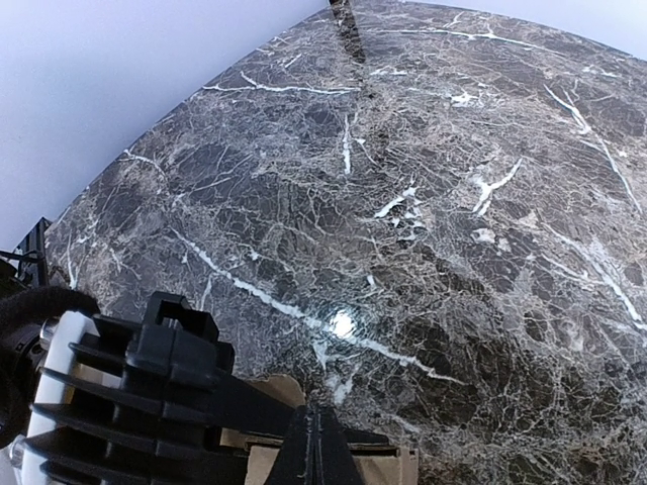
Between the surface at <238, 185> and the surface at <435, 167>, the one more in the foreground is the surface at <435, 167>.
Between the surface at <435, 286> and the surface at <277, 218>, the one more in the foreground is the surface at <435, 286>.
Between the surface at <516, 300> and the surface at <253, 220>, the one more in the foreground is the surface at <516, 300>.
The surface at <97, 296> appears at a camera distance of 30 centimetres.
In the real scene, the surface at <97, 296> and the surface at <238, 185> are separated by 19 centimetres, point to point.
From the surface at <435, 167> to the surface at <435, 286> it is 10 centimetres.
